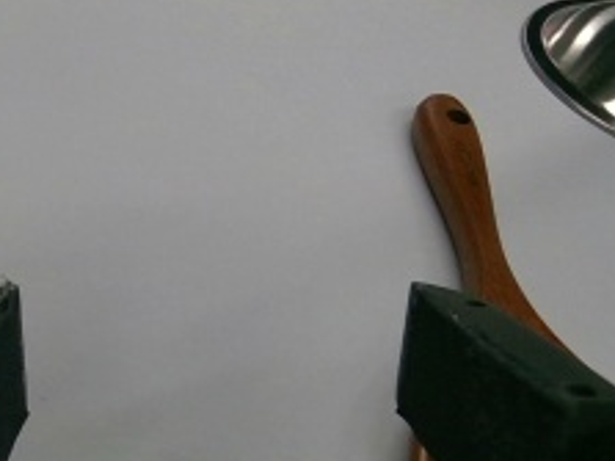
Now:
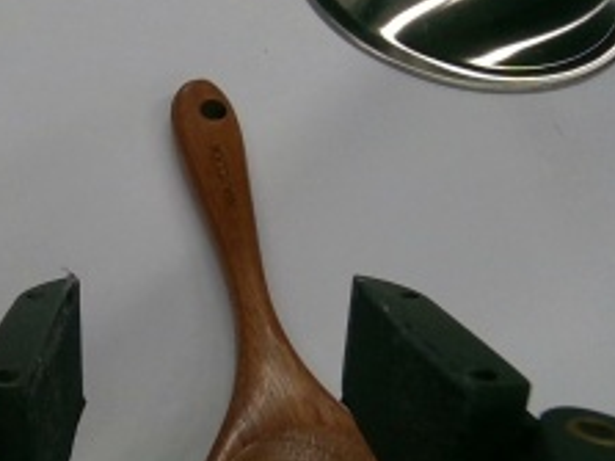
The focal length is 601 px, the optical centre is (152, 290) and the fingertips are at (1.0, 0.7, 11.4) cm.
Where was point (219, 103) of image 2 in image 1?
[463, 114]
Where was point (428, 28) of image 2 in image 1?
out of view
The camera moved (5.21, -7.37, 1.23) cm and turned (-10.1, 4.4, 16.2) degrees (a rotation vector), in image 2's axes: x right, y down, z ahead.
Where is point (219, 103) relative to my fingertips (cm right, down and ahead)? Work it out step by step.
Match in image 1: (463, 114)
Lens distortion: small
Corrected for the turn = (463, 114) rotated by (10.1, -4.4, -16.2) degrees = (351, -79)
Parallax in y = -79 - 103 = -182 px
Pixels from centre = -79 - 290 = -369 px
Depth = (focal length × move down - pixels from centre × move ahead) / parallax = (601 × (-7.37) - (-369) × 1.23) / (-182) = (-4429.37 - (-453.87)) / (-182) = -3975.5 / (-182) = 21.8 cm
Right of the camera = (x - centre x) × depth / focal length = (219 - 152) × 21.8 / 601 = 2.4 cm
Down from the camera = (y - centre y) × depth / focal length = (103 - 290) × 21.8 / 601 = -6.8 cm
Offset = (right, down, depth) - fingertips = (2.4, -6.8, 21.8) - (1.0, 0.7, 11.4) = (1.4, -7.5, 10.4) cm
If I closed now, would that point be between the fingertips? no
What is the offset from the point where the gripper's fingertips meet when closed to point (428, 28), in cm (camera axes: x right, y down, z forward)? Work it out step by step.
Match in image 1: out of view, so can't triangulate
Depth ≈ 24.4 cm
Right of the camera = (x - centre x) × depth / focal length = (428 - 152) × 24.4 / 601 = 11.2 cm
Down from the camera = (y - centre y) × depth / focal length = (28 - 290) × 24.4 / 601 = -10.6 cm
Offset = (right, down, depth) - fingertips = (11.2, -10.6, 24.4) - (1.0, 0.7, 11.4) = (10.2, -11.3, 13.0) cm
If I closed now, would that point be between the fingertips? no
